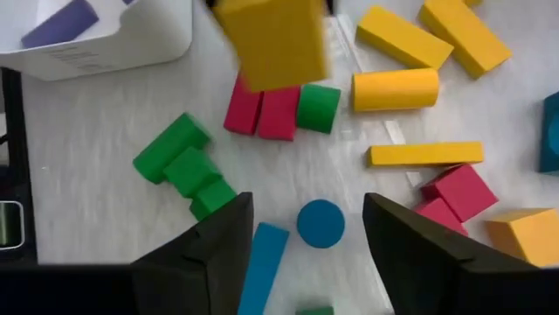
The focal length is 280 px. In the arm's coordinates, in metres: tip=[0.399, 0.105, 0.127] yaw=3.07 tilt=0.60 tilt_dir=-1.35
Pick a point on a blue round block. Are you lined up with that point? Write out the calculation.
Blue round block: at (320, 222)
Going straight down, the gripper lands at: (317, 210)
Offset right in the picture: about 0.001 m
Offset up in the picture: about -0.007 m
Picture right, in the arm's axes = (cos(yaw), sin(yaw)) = (cos(3.07), sin(3.07)) = (-0.997, 0.072)
Picture up, in the arm's axes = (-sin(yaw), cos(yaw)) = (-0.072, -0.997)
Move = offset right * picture right + offset up * picture up = 0.001 * (-0.997, 0.072) + (-0.007) * (-0.072, -0.997) = (0.000, 0.007) m
New position = tip + move = (0.399, 0.105) + (0.000, 0.007) = (0.399, 0.112) m
Distance to move = sqrt(0.000^2 + 0.007^2) = 0.007 m
Lined up (within 0.02 m)? 0.007 < 0.02, so yes
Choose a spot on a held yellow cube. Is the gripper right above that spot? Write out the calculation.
Held yellow cube: at (272, 39)
Going straight down, the gripper lands at: (317, 210)
Offset right in the picture: about -0.006 m
Offset up in the picture: about 0.050 m
Picture right, in the arm's axes = (cos(yaw), sin(yaw)) = (cos(3.07), sin(3.07)) = (-0.997, 0.072)
Picture up, in the arm's axes = (-sin(yaw), cos(yaw)) = (-0.072, -0.997)
Move = offset right * picture right + offset up * picture up = -0.006 * (-0.997, 0.072) + 0.050 * (-0.072, -0.997) = (0.002, -0.050) m
New position = tip + move = (0.399, 0.105) + (0.002, -0.050) = (0.401, 0.055) m
Distance to move = sqrt(0.002^2 + (-0.050)^2) = 0.050 m
Lined up (within 0.02 m)? 0.050 >= 0.02, so no
